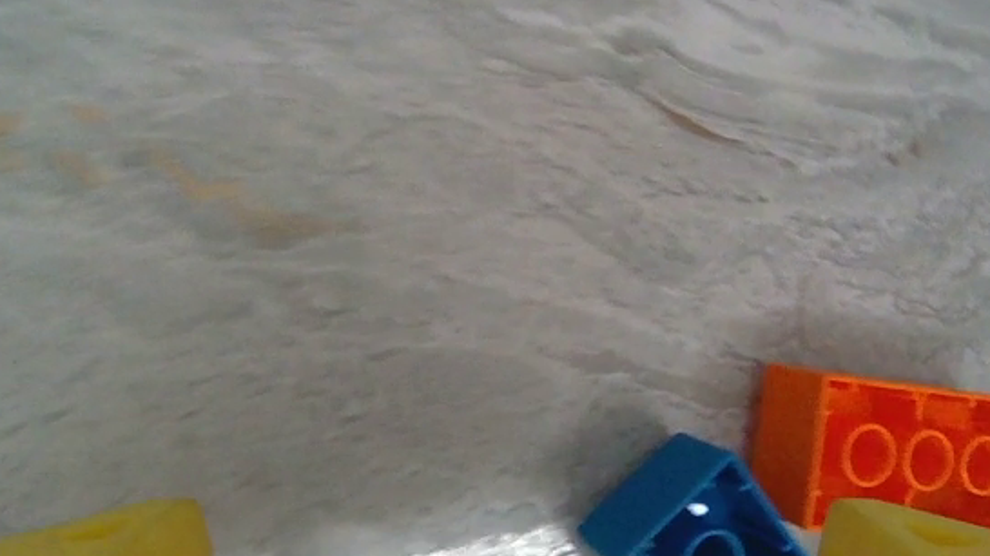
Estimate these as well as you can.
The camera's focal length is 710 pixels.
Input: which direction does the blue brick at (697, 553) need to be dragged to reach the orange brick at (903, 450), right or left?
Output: right
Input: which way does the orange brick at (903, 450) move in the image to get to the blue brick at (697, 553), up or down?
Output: down
